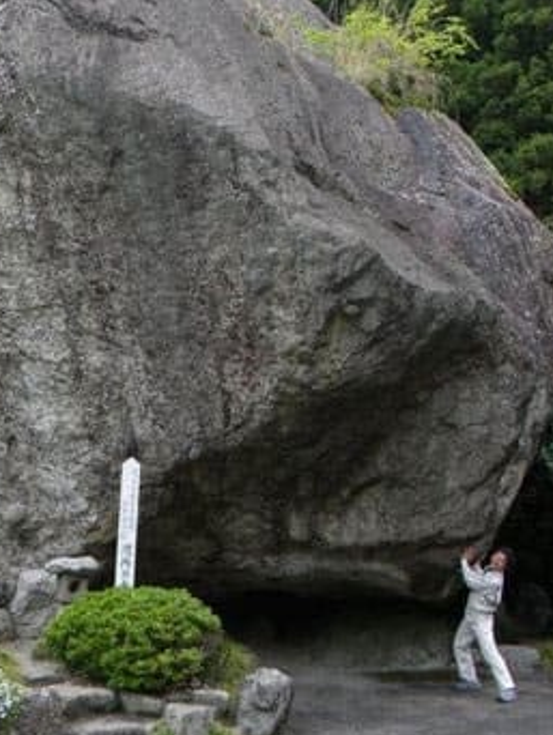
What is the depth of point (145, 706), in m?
10.383
